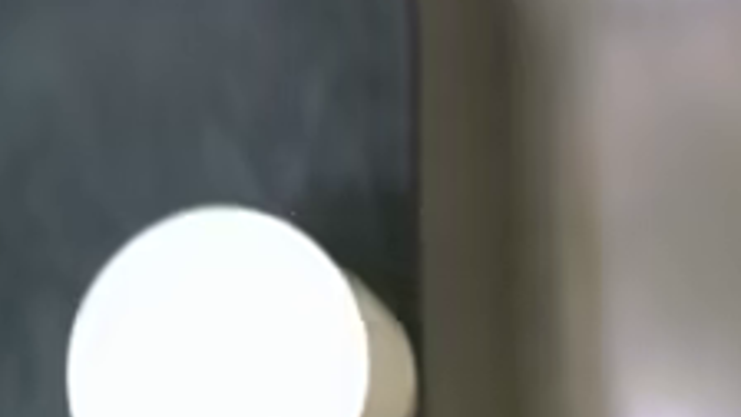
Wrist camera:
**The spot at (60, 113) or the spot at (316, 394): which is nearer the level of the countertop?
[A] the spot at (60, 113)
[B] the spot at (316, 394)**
[A] the spot at (60, 113)

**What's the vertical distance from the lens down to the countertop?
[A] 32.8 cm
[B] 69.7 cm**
[A] 32.8 cm

